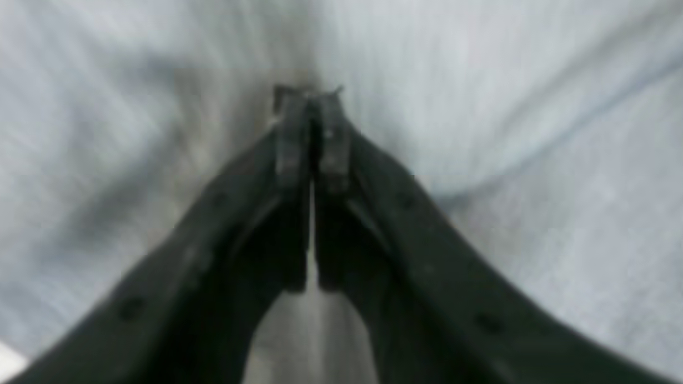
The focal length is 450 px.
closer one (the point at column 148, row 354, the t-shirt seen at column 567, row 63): point at column 148, row 354
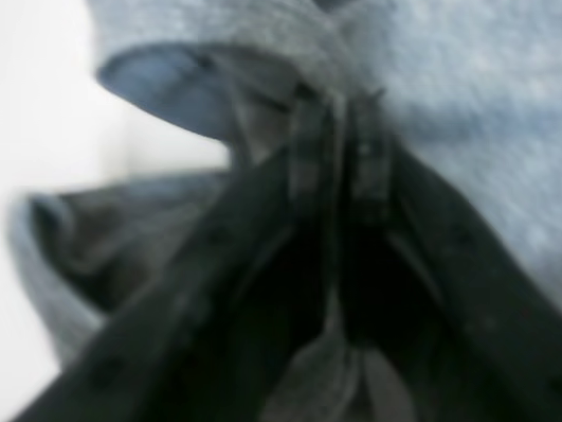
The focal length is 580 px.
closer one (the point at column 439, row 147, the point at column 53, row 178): point at column 439, row 147
